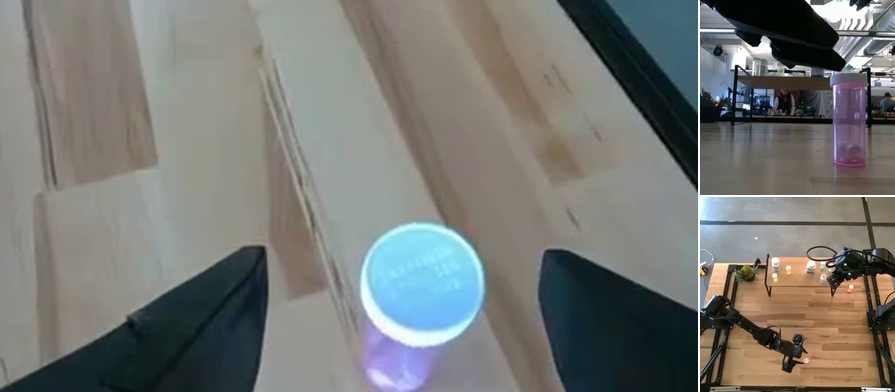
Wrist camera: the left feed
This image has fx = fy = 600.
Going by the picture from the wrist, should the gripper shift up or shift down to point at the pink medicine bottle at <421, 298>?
down

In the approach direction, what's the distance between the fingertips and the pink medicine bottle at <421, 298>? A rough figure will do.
14 millimeters

